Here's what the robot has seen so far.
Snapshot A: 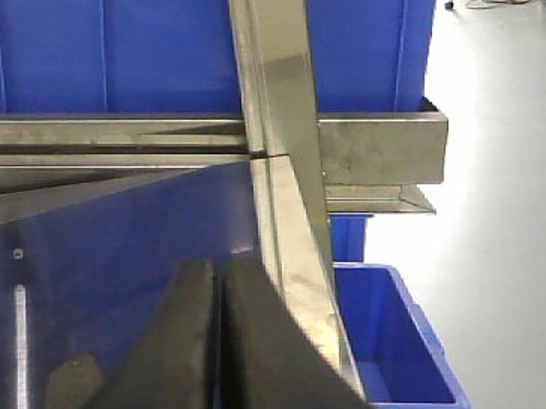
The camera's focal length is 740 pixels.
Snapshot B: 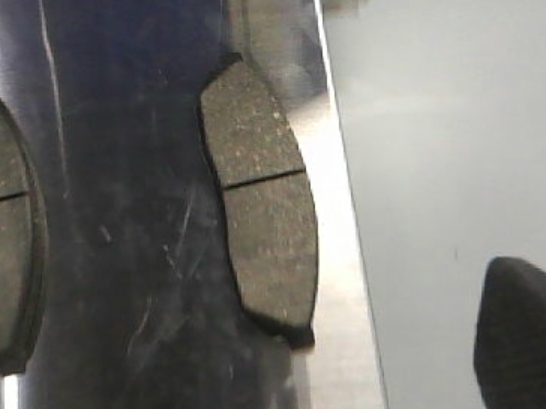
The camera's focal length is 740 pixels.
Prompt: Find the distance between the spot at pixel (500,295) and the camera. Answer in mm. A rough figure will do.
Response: 110 mm

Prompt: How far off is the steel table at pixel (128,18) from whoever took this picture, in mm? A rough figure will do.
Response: 306 mm

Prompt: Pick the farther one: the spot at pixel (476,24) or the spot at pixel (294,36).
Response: the spot at pixel (476,24)

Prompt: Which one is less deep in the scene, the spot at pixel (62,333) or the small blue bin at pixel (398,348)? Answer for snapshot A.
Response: the spot at pixel (62,333)

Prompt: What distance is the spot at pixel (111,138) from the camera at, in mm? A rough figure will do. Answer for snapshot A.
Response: 687 mm

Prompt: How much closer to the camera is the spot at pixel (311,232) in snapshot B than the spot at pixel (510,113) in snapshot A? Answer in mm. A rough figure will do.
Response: 2454 mm

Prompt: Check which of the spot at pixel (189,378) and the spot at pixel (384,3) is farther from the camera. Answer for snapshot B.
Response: the spot at pixel (384,3)

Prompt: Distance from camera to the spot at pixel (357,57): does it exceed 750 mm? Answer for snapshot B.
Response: yes

